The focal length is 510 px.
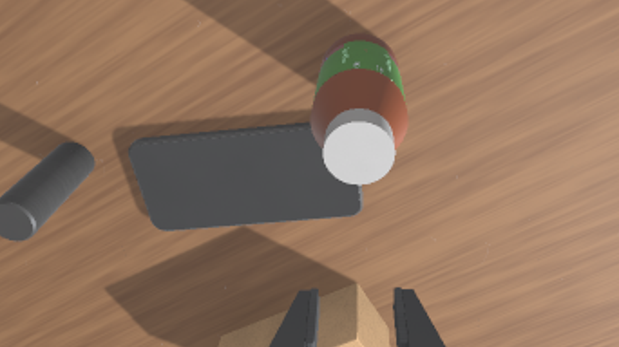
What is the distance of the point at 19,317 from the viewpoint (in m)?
0.429

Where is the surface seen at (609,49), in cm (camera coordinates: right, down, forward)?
(17.3, -7.2, 27.6)

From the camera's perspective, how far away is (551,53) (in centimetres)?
28.0

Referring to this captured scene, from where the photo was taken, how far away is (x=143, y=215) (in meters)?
0.367

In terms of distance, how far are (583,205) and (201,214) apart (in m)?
0.256

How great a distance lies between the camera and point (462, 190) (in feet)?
1.095

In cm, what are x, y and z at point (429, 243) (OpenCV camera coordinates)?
(8.6, 4.8, 35.8)

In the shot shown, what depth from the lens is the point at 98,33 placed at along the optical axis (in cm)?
30.1

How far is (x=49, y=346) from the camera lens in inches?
17.48

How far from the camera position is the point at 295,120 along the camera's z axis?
1.044ft

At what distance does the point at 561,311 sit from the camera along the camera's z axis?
381 millimetres
